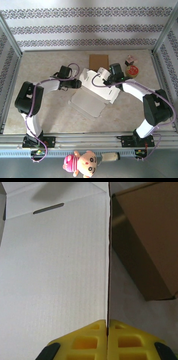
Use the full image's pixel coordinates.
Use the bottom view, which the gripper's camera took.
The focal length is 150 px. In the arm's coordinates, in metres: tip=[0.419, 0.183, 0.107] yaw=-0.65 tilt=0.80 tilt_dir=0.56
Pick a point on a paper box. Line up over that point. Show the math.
Paper box: at (53, 274)
Going straight down, the gripper lands at: (78, 321)
Gap right in the image ≈ -0.035 m
Gap up in the image ≈ 0.045 m
Image right, in the arm's axes = (cos(yaw), sin(yaw)) = (cos(-0.65), sin(-0.65)) = (0.796, -0.605)
Image up, in the arm's axes = (-sin(yaw), cos(yaw)) = (0.605, 0.796)
Move = gap right × image right + gap up × image up = -0.035 × (0.796, -0.605) + 0.045 × (0.605, 0.796) = (-0.001, 0.057) m
Goal = tip + move = (0.419, 0.183) + (-0.001, 0.057) = (0.418, 0.240) m
Distance to move = √((-0.001)² + 0.057²) = 0.057 m
Lined up before the move (within 0.02 m)? 0.057 ≥ 0.02, so no
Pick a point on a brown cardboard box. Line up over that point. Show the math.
Brown cardboard box: at (164, 245)
Going straight down, the gripper lands at: (78, 321)
Gap right in the image ≈ 0.098 m
Gap up in the image ≈ 0.096 m
Image right, in the arm's axes = (cos(yaw), sin(yaw)) = (cos(-0.65), sin(-0.65)) = (0.796, -0.605)
Image up, in the arm's axes = (-sin(yaw), cos(yaw)) = (0.605, 0.796)
Move = gap right × image right + gap up × image up = 0.098 × (0.796, -0.605) + 0.096 × (0.605, 0.796) = (0.136, 0.017) m
Goal = tip + move = (0.419, 0.183) + (0.136, 0.017) = (0.555, 0.200) m
Distance to move = √(0.136² + 0.017²) = 0.137 m
Lined up before the move (within 0.02 m)? 0.137 ≥ 0.02, so no
